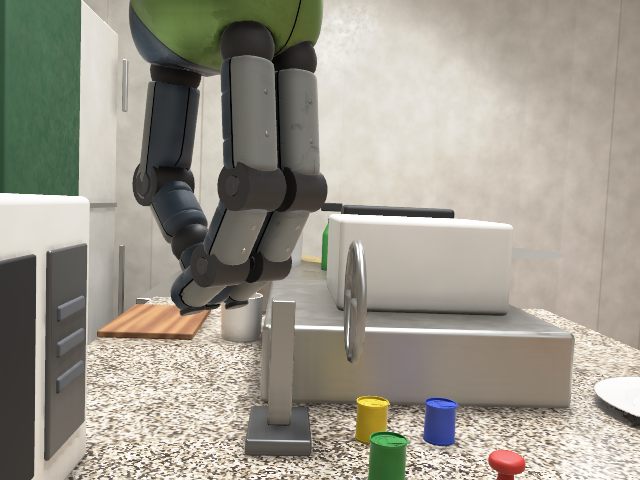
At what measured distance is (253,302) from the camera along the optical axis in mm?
1240

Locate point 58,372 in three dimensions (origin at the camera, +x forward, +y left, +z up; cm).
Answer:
(56.8, 25.3, -12.8)

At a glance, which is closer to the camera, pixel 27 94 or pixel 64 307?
pixel 64 307

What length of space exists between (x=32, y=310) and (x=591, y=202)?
4001 mm

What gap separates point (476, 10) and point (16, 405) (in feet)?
12.775

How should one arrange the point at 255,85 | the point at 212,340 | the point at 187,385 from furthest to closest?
the point at 212,340 → the point at 187,385 → the point at 255,85

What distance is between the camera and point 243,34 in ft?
0.659

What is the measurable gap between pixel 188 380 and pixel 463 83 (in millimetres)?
3314

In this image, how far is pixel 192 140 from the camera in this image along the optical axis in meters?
0.262

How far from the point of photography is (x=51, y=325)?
21.52 inches

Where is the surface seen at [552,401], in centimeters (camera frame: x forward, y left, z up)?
(90.1, -35.7, -24.8)

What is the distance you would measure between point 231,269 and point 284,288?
1.020 meters

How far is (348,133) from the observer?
3.798 metres

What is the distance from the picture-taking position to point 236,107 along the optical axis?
20.2 cm

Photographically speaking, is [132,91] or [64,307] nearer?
[64,307]

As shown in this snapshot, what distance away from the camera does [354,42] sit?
3761 millimetres

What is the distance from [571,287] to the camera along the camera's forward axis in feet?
12.964

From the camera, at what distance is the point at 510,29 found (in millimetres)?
3811

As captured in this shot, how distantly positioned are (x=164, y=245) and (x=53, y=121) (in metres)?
1.947

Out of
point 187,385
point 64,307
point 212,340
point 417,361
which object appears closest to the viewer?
point 64,307

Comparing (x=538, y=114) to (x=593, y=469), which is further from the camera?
(x=538, y=114)

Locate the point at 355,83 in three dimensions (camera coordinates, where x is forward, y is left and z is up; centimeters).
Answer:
(377.9, -22.9, 100.8)

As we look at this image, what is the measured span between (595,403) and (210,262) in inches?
35.86
